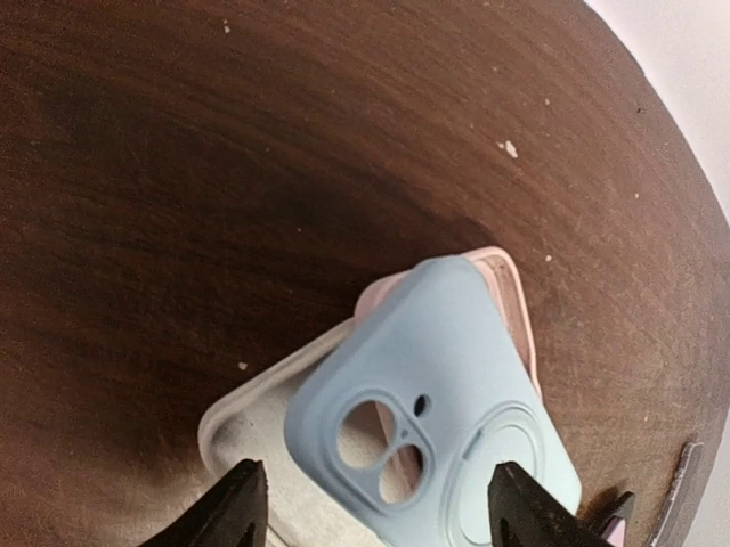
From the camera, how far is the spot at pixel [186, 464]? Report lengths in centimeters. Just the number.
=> 10
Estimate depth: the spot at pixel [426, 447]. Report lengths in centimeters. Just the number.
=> 9
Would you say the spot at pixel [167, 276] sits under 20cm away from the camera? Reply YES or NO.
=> YES
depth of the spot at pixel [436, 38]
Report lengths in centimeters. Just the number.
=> 14
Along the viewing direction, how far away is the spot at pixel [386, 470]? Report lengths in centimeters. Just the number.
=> 9
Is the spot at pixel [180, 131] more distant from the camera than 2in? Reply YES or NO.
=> YES
